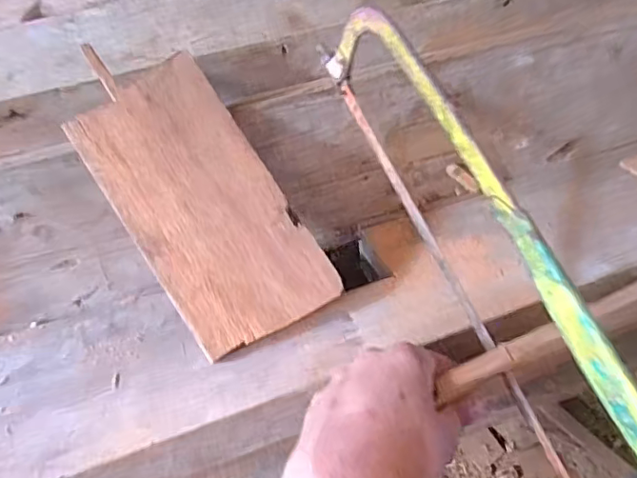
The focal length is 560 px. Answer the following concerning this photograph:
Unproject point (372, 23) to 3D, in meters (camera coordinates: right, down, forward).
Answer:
(0.034, -0.135, 0.349)

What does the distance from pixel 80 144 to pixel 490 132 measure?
1.143ft

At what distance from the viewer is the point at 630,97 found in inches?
21.41

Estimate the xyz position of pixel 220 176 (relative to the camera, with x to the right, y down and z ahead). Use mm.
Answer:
(-72, -46, 410)

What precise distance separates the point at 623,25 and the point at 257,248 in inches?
16.06

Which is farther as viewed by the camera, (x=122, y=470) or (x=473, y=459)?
(x=473, y=459)

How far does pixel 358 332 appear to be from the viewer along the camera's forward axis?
395 millimetres

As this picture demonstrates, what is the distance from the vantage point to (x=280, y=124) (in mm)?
452

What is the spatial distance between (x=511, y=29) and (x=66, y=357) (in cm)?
47.4

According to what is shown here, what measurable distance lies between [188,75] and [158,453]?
10.62 inches

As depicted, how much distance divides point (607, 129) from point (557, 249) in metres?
0.180

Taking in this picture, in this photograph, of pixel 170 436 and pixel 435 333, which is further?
pixel 435 333

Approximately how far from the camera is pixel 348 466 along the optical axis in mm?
262

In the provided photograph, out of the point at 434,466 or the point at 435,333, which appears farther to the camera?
the point at 435,333

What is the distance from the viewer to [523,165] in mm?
527

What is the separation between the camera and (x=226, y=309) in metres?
0.388

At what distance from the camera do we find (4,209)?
403mm

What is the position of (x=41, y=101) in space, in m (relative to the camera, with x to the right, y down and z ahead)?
(-0.217, -0.108, 0.435)

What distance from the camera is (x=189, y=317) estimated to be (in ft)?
1.251

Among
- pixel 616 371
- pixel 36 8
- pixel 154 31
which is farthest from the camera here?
pixel 36 8

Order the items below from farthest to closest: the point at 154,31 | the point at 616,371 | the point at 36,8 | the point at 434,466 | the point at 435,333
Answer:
the point at 36,8
the point at 154,31
the point at 435,333
the point at 434,466
the point at 616,371

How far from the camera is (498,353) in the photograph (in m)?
0.327

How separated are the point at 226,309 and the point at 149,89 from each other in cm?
17.5
